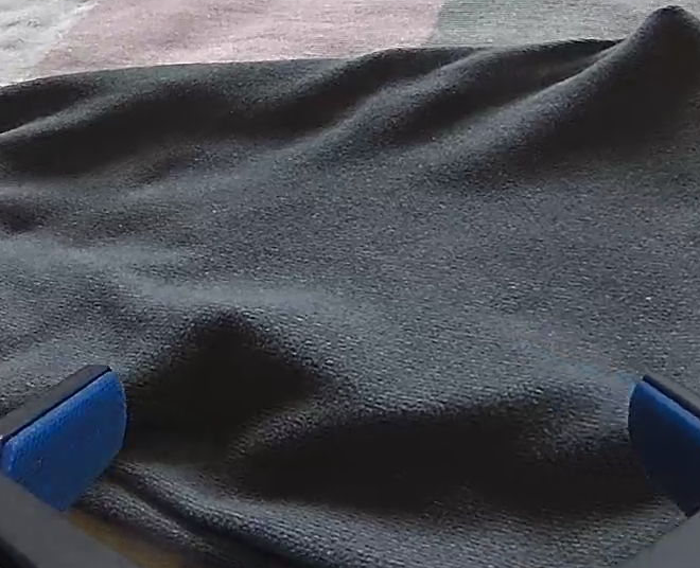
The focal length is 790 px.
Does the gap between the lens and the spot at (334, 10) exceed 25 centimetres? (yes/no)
yes

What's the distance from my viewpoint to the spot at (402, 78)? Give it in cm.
Around 25.9 centimetres.

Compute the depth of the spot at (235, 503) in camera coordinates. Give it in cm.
18.1 centimetres.

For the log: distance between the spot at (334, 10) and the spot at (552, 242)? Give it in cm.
~16.0 centimetres

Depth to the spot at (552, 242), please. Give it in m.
I'd say 0.212 metres.

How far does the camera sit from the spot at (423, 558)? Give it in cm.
It's 16.4 centimetres away.

